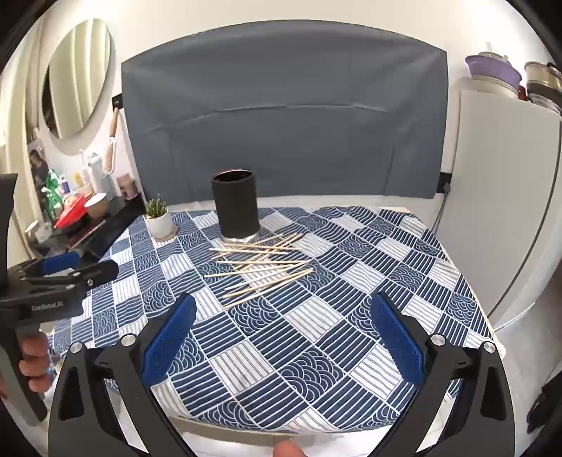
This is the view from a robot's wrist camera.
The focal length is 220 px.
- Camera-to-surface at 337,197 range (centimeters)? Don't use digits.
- seventy-three centimetres
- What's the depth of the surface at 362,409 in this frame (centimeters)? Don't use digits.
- twenty centimetres
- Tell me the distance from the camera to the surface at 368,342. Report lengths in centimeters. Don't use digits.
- twenty-nine centimetres
